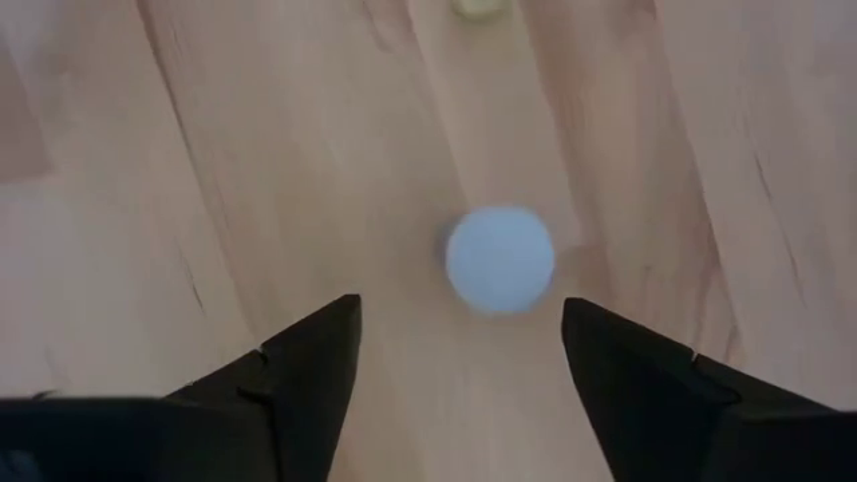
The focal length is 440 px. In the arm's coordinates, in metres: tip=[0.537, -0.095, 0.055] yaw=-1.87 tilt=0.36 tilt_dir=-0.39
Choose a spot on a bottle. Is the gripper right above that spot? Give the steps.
Bottle: at (500, 261)
Where the gripper would land: (455, 298)
Gap right in the picture ≈ 0.005 m
Gap up in the picture ≈ 0.015 m
Picture right, in the arm's axes = (cos(yaw), sin(yaw)) = (cos(-1.87), sin(-1.87)) = (-0.295, -0.956)
Picture up, in the arm's axes = (-sin(yaw), cos(yaw)) = (0.956, -0.295)
Move = gap right · picture right + gap up · picture up = 0.005 · (-0.295, -0.956) + 0.015 · (0.956, -0.295) = (0.013, -0.009) m
Goal = tip + move = (0.537, -0.095) + (0.013, -0.009) = (0.550, -0.104) m
Distance to move = √(0.013² + (-0.009)²) = 0.016 m
Lined up (within 0.02 m)? 0.016 < 0.02, so yes
